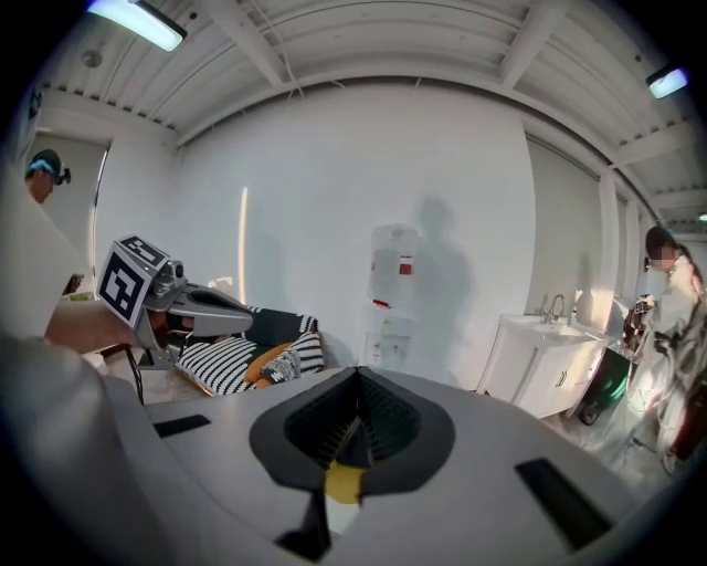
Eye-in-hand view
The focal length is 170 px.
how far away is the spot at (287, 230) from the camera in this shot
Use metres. about 1.206 m
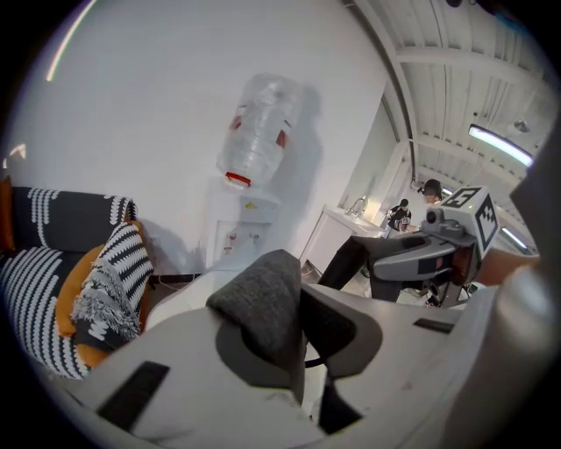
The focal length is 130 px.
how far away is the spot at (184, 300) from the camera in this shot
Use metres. about 0.367 m
